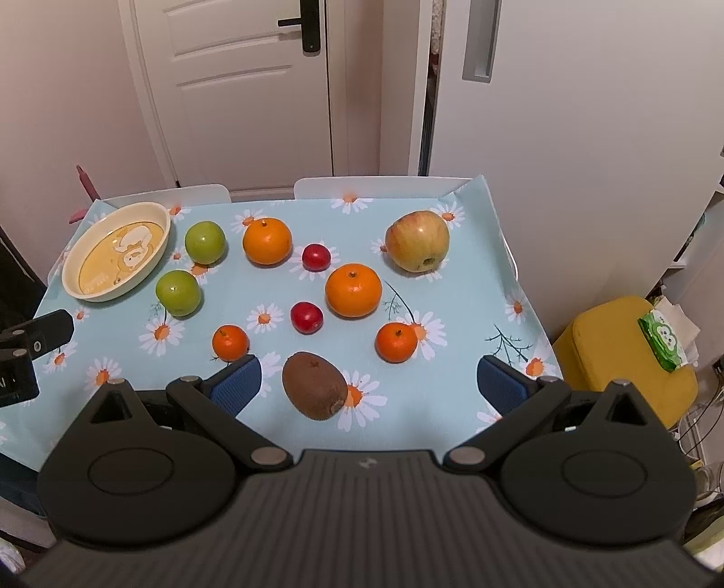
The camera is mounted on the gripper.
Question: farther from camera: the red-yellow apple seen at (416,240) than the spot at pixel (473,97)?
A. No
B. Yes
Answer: A

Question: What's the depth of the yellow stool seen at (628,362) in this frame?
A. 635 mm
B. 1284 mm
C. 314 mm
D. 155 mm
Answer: A

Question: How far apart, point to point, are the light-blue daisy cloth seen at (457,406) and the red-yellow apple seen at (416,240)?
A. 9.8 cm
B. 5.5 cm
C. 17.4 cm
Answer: C

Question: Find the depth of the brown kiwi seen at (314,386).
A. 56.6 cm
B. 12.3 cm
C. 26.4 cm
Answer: C

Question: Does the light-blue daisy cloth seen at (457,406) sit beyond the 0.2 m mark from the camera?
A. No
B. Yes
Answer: B

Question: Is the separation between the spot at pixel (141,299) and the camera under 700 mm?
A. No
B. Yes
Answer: B

